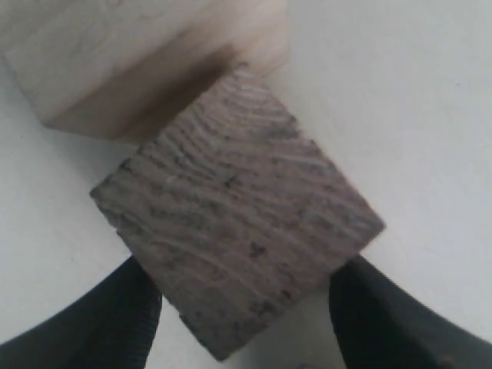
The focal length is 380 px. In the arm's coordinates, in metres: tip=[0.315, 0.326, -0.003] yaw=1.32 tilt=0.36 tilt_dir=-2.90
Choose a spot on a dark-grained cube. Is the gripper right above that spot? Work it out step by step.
Dark-grained cube: pixel (239, 223)
Where the gripper would land: (243, 270)
Gap right in the picture ≈ 0.004 m
Gap up in the picture ≈ 0.021 m
Picture right, in the arm's axes = (cos(yaw), sin(yaw)) = (cos(1.32), sin(1.32)) = (0.248, 0.969)
Picture up, in the arm's axes = (-sin(yaw), cos(yaw)) = (-0.969, 0.248)
Move = gap right · picture right + gap up · picture up = 0.004 · (0.248, 0.969) + 0.021 · (-0.969, 0.248) = (-0.019, 0.009) m
Goal = tip + move = (0.315, 0.326) + (-0.019, 0.009) = (0.296, 0.335) m
Distance to move = √((-0.019)² + 0.009²) = 0.021 m
Lined up (within 0.02 m)? 0.021 ≥ 0.02, so no
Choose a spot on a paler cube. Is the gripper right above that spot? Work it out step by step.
Paler cube: pixel (131, 54)
Where the gripper would land: (243, 270)
Gap right in the picture ≈ -0.018 m
Gap up in the picture ≈ 0.056 m
Picture right, in the arm's axes = (cos(yaw), sin(yaw)) = (cos(1.32), sin(1.32)) = (0.248, 0.969)
Picture up, in the arm's axes = (-sin(yaw), cos(yaw)) = (-0.969, 0.248)
Move = gap right · picture right + gap up · picture up = -0.018 · (0.248, 0.969) + 0.056 · (-0.969, 0.248) = (-0.059, -0.004) m
Goal = tip + move = (0.315, 0.326) + (-0.059, -0.004) = (0.256, 0.322) m
Distance to move = √((-0.059)² + (-0.004)²) = 0.059 m
Lined up (within 0.02 m)? 0.059 ≥ 0.02, so no
